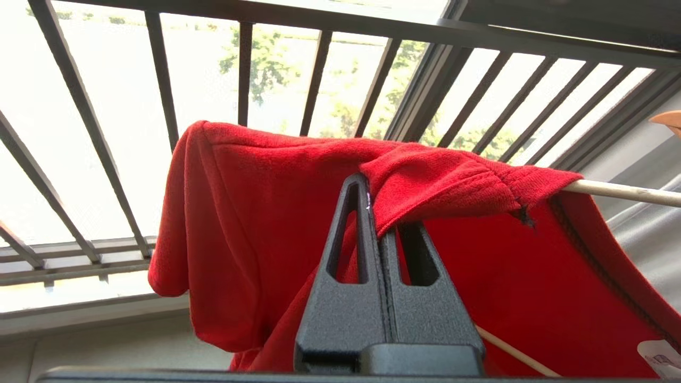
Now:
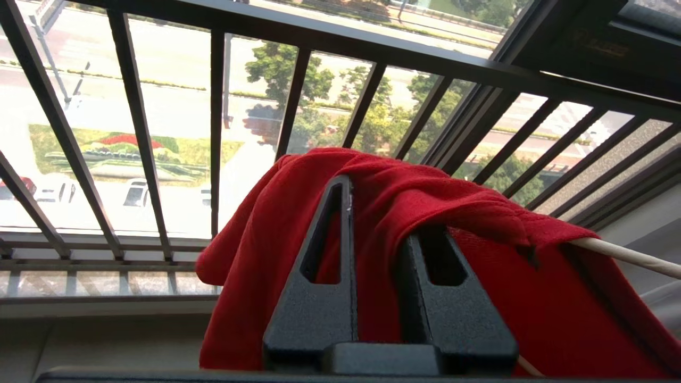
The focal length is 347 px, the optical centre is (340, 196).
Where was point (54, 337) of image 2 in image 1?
[42, 350]
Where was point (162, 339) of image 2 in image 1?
[154, 337]
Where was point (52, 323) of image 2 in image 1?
[39, 336]
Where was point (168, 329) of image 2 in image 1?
[159, 326]
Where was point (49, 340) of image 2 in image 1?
[38, 353]
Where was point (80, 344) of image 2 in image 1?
[71, 353]
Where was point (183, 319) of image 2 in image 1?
[173, 315]
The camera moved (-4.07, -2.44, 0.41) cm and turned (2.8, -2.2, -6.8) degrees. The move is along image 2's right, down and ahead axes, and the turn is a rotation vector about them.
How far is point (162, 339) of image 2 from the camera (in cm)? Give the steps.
In image 1: (154, 337)
Lens distortion: small
With the camera's turn undone = (154, 337) rotated by (-2.8, 2.2, 6.8) degrees = (151, 332)
Shift in x = 151 − 162 = -11 px
Pixels from centre = 151 − 340 = -189 px
Depth = (focal length × move right − pixels from centre × move ahead) ÷ shift = (347 × (-4.07) − (-189) × 0.41) ÷ (-11) = (-1412.29 − (-77.49)) ÷ (-11) = -1334.8 ÷ (-11) = 121.3 cm
